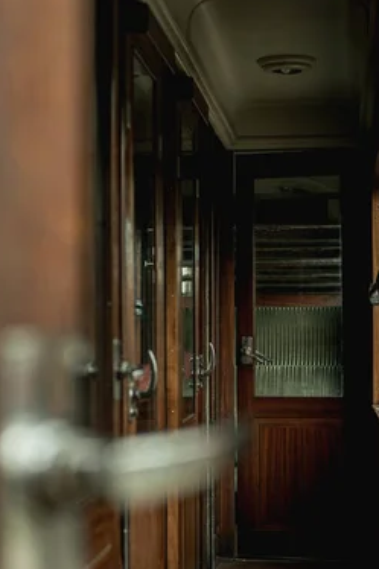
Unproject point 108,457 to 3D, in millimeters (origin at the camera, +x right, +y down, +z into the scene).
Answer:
(-44, 94, 571)

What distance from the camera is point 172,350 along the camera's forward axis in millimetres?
3520

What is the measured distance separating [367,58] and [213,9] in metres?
0.74

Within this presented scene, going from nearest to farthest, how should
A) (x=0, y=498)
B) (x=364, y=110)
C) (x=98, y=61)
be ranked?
1. (x=0, y=498)
2. (x=98, y=61)
3. (x=364, y=110)

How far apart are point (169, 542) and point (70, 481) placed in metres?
3.04

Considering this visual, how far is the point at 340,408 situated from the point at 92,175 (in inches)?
138

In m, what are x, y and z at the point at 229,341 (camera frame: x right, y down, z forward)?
(0.21, 0.31, 5.63)

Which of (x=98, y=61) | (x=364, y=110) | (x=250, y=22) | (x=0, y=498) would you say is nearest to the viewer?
(x=0, y=498)

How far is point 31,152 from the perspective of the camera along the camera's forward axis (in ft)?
2.01

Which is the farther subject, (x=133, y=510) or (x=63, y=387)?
(x=133, y=510)

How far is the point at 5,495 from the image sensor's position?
21.9 inches

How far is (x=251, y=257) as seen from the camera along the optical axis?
5.74 meters

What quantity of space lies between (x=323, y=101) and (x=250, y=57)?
0.96 metres

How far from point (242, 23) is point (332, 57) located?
65cm

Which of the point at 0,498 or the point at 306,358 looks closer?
the point at 0,498

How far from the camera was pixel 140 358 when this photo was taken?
3135mm

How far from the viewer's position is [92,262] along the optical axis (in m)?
2.36

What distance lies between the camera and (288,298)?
225 inches

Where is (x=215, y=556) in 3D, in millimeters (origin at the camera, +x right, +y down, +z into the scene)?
(128, 1344, 5159)

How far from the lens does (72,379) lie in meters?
0.63

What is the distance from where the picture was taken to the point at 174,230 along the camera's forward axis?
142 inches

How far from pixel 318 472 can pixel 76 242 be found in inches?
201

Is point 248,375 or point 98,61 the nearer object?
point 98,61
